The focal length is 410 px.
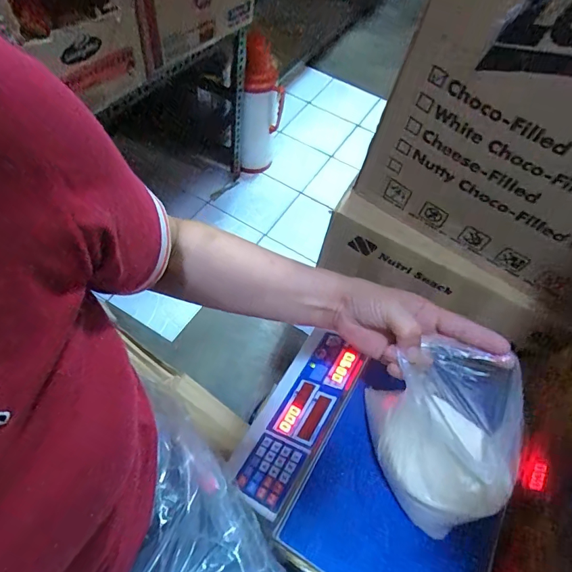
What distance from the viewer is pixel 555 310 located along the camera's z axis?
65.6cm

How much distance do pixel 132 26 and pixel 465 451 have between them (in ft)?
2.305

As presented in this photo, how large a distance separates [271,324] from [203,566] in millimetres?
621

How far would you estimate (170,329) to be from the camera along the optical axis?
0.986m

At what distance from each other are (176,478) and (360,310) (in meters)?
0.263

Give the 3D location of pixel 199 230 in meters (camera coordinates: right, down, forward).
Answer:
(-0.085, -0.055, 0.402)

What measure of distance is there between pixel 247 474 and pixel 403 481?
0.205 metres

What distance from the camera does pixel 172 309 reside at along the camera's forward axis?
100.0cm

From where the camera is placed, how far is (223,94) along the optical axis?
1.092 metres

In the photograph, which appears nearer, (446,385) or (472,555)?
(446,385)

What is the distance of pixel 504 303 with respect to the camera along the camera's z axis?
2.293 ft

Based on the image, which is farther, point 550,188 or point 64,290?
point 550,188

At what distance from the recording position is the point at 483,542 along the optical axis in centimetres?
43.3

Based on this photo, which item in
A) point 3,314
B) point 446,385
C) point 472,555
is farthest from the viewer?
point 472,555

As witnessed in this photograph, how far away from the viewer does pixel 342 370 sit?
58.7 centimetres

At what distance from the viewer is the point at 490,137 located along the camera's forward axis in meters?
0.530

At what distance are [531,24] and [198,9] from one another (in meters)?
0.540

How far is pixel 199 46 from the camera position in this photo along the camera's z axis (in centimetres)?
75.9

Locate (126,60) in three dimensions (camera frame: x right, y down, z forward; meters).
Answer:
(-0.247, -0.349, 0.634)

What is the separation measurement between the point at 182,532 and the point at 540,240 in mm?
601

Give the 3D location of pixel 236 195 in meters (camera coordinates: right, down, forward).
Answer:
(-0.150, -0.272, 1.237)

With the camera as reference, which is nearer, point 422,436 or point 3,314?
point 3,314

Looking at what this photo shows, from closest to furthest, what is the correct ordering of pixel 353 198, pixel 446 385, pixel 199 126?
pixel 446 385 < pixel 353 198 < pixel 199 126
